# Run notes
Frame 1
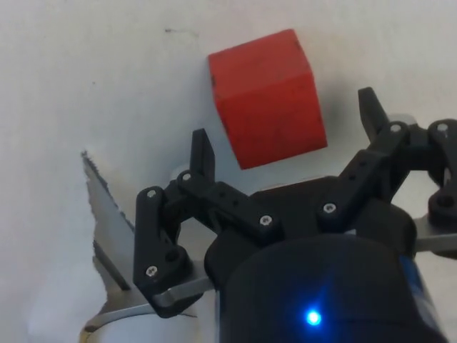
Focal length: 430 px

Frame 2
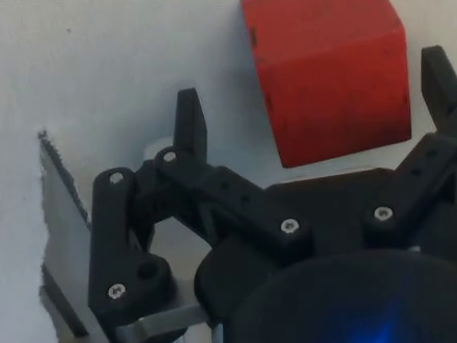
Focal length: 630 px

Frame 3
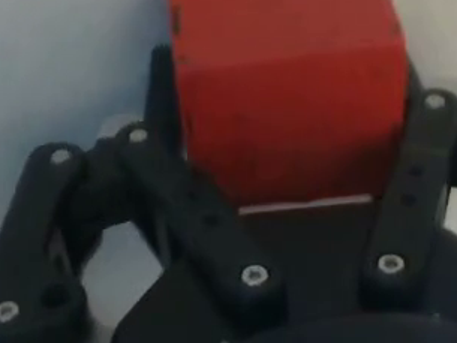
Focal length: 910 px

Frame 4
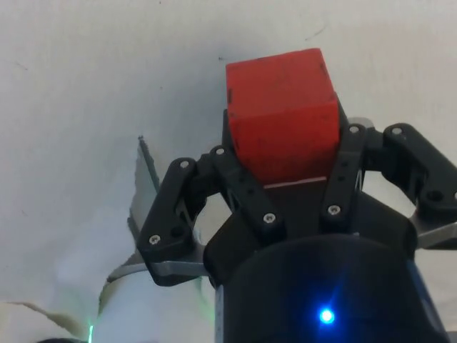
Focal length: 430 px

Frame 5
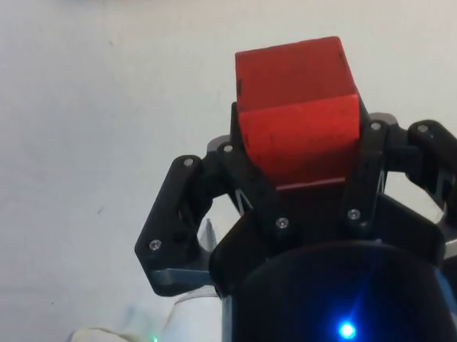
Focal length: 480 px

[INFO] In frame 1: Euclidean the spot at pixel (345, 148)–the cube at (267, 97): 110 mm
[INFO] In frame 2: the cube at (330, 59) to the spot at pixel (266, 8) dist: 40 mm
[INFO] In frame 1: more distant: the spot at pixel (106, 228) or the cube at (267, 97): The spot at pixel (106, 228)
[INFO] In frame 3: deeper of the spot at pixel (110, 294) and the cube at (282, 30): The spot at pixel (110, 294)
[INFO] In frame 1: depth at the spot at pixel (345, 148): 297 mm
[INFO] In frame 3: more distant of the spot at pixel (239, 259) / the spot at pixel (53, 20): The spot at pixel (53, 20)
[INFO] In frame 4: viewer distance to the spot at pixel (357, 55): 346 mm
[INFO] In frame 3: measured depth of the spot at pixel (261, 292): 135 mm
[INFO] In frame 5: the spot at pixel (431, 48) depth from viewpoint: 601 mm
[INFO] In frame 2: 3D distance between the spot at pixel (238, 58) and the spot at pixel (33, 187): 116 mm
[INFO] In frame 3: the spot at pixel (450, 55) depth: 267 mm
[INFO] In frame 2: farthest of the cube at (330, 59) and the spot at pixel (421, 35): The spot at pixel (421, 35)
